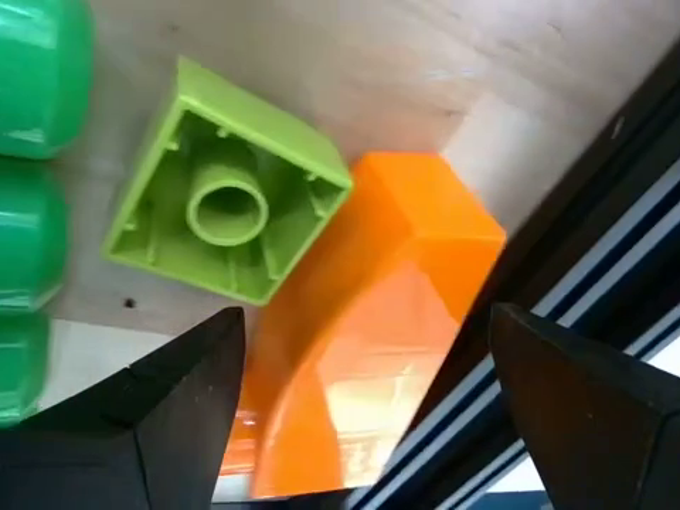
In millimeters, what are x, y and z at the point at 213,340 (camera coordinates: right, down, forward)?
(-24, 16, 85)

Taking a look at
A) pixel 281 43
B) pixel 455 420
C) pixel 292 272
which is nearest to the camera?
pixel 281 43

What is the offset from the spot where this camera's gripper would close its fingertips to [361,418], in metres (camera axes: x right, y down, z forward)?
(-0.004, 0.024, 0.010)

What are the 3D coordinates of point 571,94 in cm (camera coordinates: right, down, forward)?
(5.3, -3.7, 10.6)

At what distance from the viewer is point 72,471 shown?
46 millimetres

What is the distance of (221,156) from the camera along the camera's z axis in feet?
0.260

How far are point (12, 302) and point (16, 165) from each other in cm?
2.3

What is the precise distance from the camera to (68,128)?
2.67 inches

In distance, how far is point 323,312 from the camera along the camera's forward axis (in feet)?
0.316

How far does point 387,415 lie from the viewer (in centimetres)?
12.1

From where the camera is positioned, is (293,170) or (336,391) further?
(336,391)

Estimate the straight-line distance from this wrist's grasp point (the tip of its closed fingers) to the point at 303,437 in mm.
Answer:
34

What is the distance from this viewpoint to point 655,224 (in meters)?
0.112

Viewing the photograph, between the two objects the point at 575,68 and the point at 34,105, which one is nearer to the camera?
the point at 34,105

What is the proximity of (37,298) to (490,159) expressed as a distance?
100 mm

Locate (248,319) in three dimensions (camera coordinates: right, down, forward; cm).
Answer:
(-2.4, 1.7, 12.2)

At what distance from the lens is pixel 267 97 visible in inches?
3.49

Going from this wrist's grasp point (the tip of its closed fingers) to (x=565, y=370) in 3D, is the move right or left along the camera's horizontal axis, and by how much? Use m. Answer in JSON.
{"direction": "right", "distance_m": 0.029}

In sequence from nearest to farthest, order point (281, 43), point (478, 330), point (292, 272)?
point (281, 43) → point (292, 272) → point (478, 330)

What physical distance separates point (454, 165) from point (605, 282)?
5.5cm

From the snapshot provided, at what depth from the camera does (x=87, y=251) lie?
0.100 metres

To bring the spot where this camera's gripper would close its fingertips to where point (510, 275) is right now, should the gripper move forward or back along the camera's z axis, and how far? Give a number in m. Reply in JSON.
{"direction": "forward", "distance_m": 0.022}

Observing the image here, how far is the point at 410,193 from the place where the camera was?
91 millimetres

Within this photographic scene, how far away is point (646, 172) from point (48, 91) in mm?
117

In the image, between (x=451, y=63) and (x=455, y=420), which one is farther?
(x=455, y=420)

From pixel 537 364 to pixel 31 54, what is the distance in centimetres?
9.5
